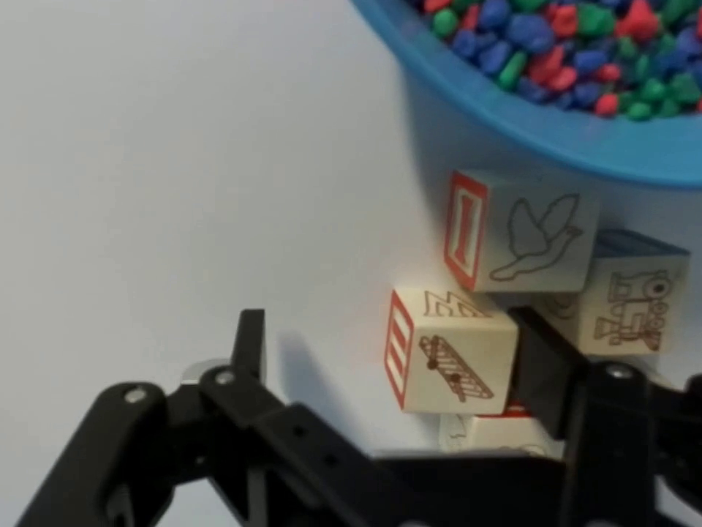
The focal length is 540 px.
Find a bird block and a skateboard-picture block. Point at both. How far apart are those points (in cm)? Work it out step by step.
Bird block: at (542, 238), depth: about 14.1 cm
Skateboard-picture block: at (457, 369), depth: about 15.3 cm
Offset across the image: about 4.1 cm
Depth offset = 15.3 - 14.1 = 1.2 cm
Straight-line distance = sqrt(offset across the image^2 + depth offset^2) = sqrt(4.1^2 + 1.2^2) = 4.3 cm
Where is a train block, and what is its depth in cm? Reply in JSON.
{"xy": [637, 307], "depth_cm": 14.9}
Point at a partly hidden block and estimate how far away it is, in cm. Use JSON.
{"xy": [500, 435], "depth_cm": 16.3}
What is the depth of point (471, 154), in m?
0.16
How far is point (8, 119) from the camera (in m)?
0.16
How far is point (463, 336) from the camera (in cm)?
15.0
